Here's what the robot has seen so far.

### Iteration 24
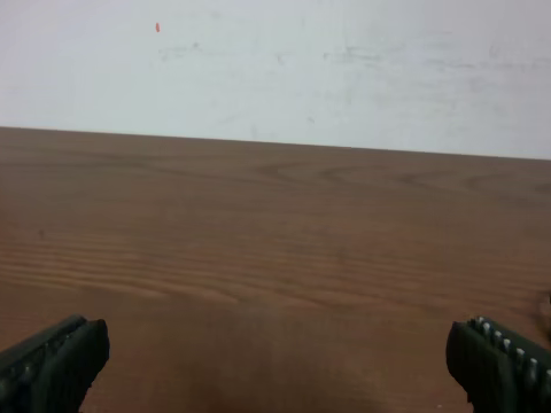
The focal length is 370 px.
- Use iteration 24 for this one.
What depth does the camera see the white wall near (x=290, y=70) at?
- 21.8 inches

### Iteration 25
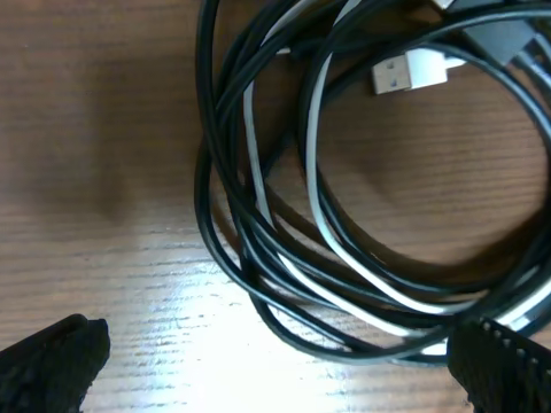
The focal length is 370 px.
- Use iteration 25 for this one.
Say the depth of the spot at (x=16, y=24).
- 4.6 inches
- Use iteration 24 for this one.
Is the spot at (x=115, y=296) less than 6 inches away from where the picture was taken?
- no

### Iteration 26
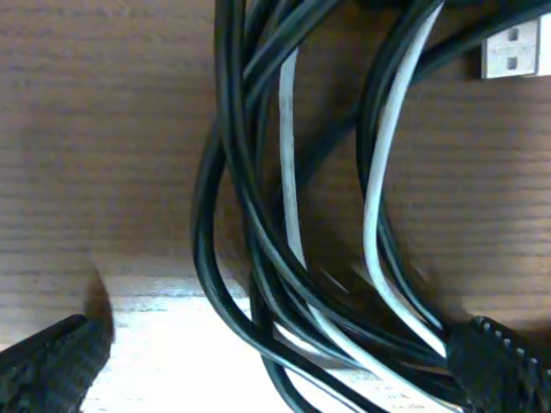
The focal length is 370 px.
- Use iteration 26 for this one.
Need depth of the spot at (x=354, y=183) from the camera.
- 3.6 inches

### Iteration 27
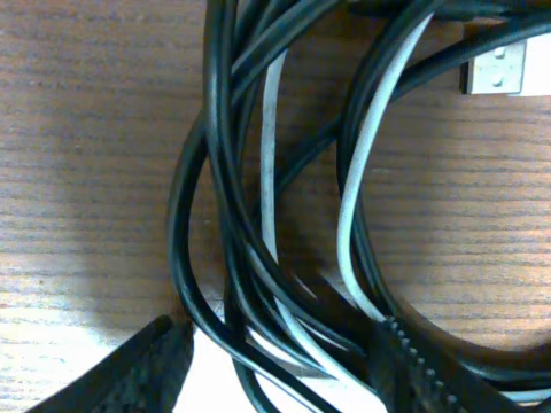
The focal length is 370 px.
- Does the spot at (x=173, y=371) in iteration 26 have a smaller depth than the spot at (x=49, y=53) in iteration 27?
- no

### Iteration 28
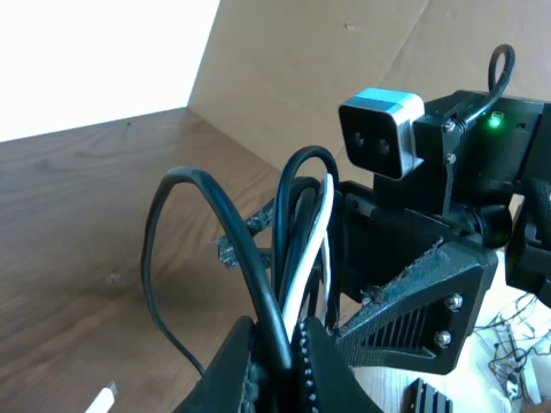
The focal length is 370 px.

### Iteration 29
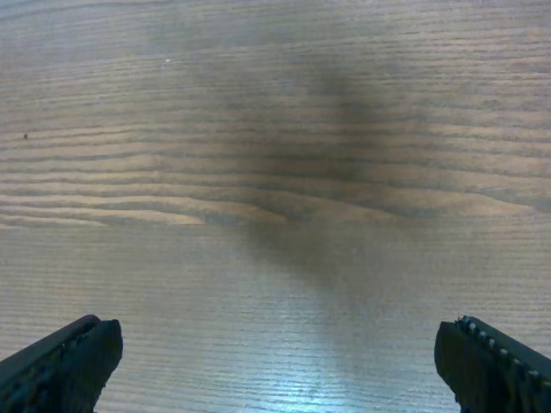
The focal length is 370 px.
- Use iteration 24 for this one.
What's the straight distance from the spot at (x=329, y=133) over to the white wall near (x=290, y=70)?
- 4.6 inches
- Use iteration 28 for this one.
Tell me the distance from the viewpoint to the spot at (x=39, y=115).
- 24.4 inches
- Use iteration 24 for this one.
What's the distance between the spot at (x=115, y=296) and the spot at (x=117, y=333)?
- 1.6 inches
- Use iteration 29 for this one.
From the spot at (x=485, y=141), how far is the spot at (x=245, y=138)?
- 6.5 inches
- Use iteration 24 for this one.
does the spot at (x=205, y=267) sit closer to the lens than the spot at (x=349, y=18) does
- yes
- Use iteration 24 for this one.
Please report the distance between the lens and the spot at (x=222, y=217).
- 16.9 inches
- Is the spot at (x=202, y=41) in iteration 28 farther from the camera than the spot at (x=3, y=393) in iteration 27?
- yes
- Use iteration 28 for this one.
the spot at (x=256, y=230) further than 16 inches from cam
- no
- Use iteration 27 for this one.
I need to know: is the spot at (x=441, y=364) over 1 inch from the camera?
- yes
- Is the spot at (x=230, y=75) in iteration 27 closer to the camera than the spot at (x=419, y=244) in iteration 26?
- yes
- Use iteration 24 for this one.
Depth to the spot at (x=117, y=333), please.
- 11.4 inches
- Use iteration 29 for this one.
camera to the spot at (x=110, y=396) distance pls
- 9.8 inches
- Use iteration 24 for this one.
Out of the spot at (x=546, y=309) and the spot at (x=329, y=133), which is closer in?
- the spot at (x=546, y=309)
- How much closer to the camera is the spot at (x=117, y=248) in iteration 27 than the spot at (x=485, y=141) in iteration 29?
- 6.1 inches
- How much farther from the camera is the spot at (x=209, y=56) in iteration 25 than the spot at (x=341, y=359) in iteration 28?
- 2.0 inches
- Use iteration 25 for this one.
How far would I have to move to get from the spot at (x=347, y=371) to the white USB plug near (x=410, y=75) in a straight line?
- 4.6 inches
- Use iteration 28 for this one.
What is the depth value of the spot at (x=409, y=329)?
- 6.8 inches
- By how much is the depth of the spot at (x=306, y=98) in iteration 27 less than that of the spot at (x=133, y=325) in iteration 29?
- 6.7 inches
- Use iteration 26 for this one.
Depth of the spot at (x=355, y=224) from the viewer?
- 3.7 inches
